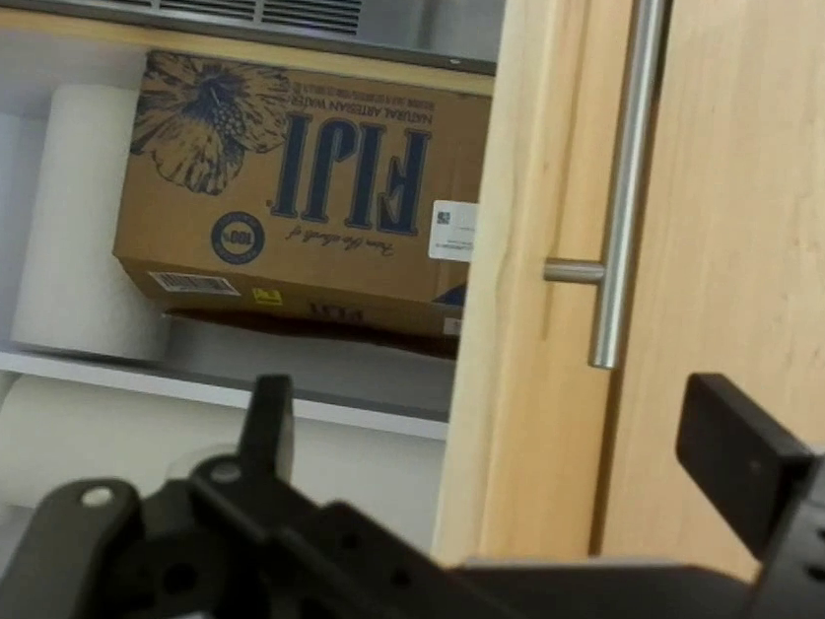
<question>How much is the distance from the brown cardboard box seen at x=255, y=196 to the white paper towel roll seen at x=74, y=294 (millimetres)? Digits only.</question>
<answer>244</answer>
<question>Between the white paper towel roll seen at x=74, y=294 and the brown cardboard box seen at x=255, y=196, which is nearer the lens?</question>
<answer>brown cardboard box</answer>
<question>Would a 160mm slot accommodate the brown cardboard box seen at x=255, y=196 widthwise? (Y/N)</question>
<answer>N</answer>
